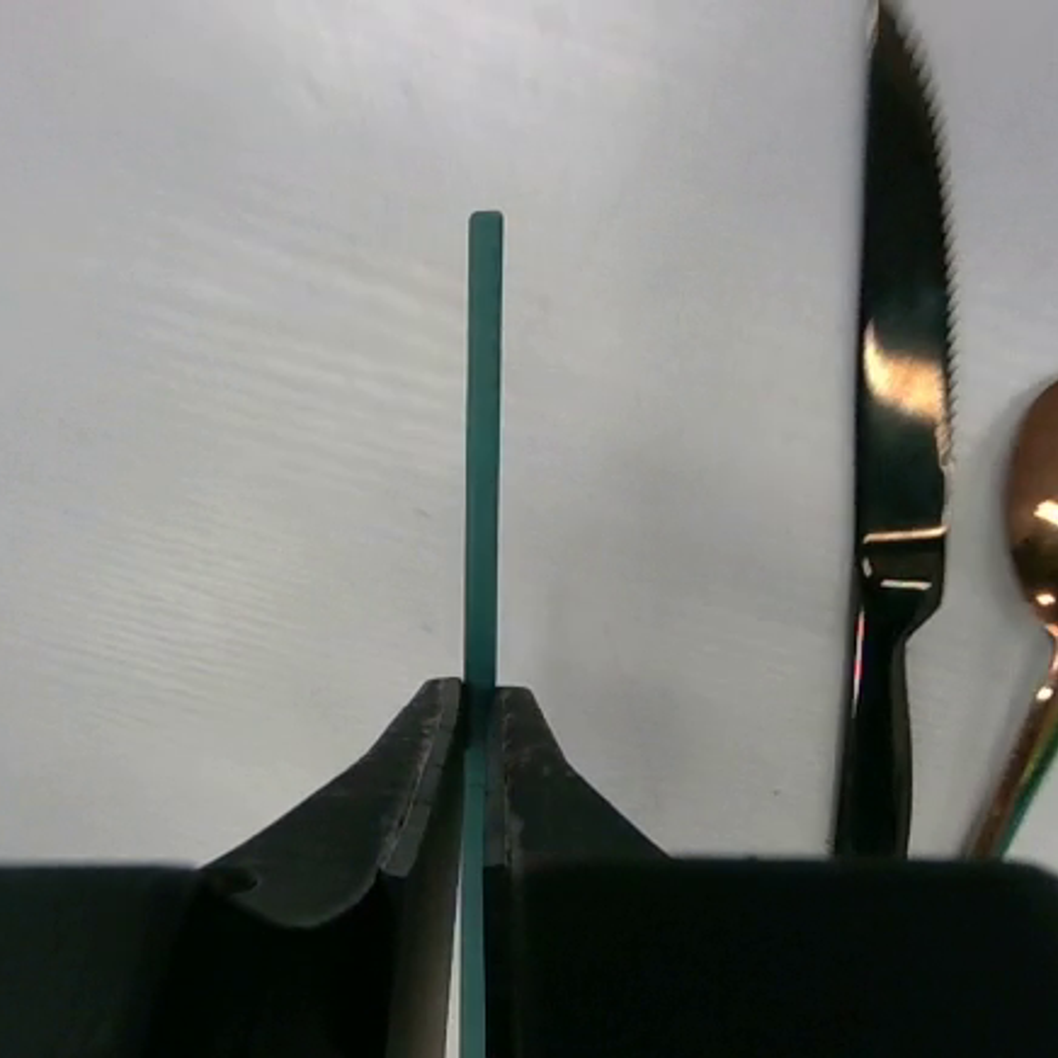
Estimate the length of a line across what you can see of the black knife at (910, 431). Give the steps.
Real size ~ 2.1 cm
Edges: (854, 429), (949, 433)
Size in pixels = sqrt((949 - 854)**2 + (433 - 429)**2) = 95 px
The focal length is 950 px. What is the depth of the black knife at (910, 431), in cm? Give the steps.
Depth = focal length * real size / size in pixels = 950 * 2.1 / 95 = 21.0 cm
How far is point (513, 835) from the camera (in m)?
0.083
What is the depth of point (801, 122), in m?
0.193
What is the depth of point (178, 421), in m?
0.218
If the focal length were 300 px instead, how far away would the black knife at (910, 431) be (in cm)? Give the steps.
Depth = focal length * real size / size in pixels = 300 * 2.1 / 95 = 6.6 cm
